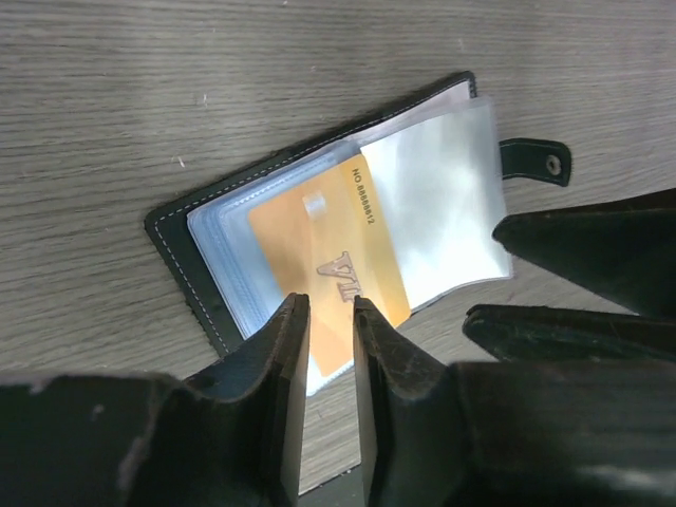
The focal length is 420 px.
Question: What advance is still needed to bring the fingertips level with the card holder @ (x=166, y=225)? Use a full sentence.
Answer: Along where the gripper points, the separation between its tips and the card holder @ (x=166, y=225) is 1.7 cm.

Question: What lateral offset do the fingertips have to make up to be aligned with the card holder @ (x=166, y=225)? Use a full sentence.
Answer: I need to move sideways to line up with the card holder @ (x=166, y=225), and the move is 5.5 cm left.

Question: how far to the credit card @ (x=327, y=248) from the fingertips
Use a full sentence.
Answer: The credit card @ (x=327, y=248) sits 2.9 cm from the gripper's fingertips.

